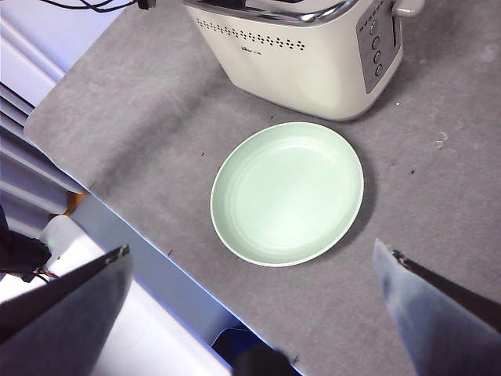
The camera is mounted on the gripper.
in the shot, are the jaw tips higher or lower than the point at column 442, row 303 higher
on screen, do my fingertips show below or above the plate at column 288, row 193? below
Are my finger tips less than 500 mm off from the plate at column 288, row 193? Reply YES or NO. YES
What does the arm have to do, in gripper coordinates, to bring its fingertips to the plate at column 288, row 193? right by 42 mm, down by 100 mm, forward by 306 mm
